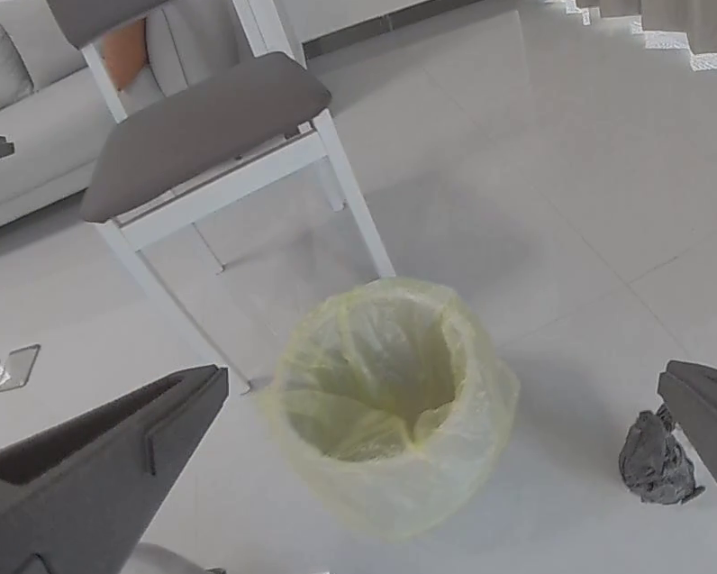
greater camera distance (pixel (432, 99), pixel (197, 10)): pixel (432, 99)
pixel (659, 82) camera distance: 1063mm
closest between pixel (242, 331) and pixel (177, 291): pixel (242, 331)
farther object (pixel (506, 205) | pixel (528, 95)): pixel (528, 95)
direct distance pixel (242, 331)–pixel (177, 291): 274mm
